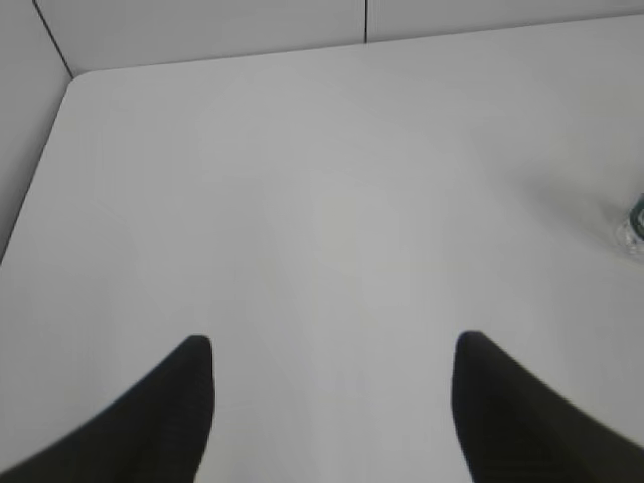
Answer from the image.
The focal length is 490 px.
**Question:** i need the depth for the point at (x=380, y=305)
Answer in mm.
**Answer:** 423 mm.

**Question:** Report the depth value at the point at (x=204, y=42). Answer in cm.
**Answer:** 66.3 cm.

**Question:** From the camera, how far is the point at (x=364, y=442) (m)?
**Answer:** 0.354 m.

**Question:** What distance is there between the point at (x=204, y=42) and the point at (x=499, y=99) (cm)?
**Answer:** 38.5 cm.

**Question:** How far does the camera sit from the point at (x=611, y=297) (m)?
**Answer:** 0.414 m.

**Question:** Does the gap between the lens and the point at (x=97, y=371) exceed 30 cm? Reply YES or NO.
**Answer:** YES.

